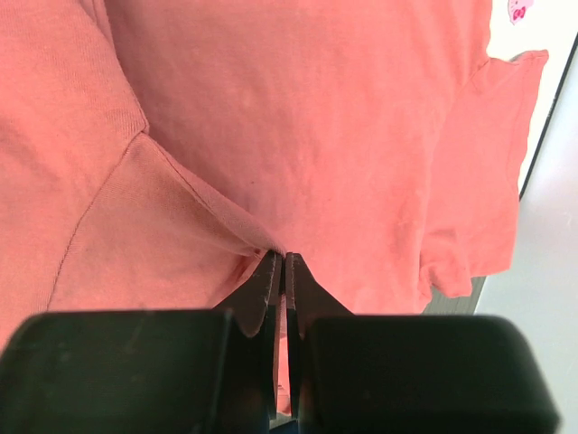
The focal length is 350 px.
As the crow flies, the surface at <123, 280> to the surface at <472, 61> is two hundred sixty-nine millimetres.
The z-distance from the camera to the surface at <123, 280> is one hundred sixty-one millimetres.
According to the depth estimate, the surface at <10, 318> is one hundred fifty-two millimetres from the camera.
